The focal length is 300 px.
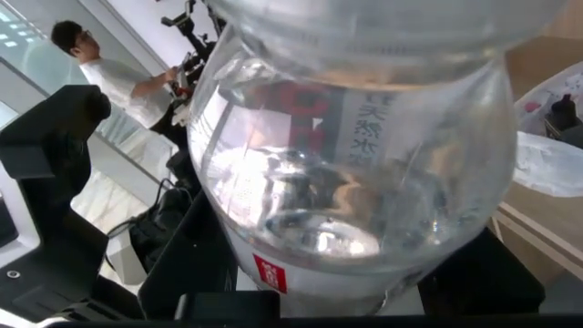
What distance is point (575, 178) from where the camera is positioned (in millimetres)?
468

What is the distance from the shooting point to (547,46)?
30.52 inches

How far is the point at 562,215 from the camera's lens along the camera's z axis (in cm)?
51.2

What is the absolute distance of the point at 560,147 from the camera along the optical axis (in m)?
0.465

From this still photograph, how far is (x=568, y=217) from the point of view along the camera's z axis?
505 millimetres

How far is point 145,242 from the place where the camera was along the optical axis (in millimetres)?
584

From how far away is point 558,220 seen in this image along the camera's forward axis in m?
0.509

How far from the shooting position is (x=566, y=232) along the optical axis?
1.617 feet

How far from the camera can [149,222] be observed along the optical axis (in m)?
0.594
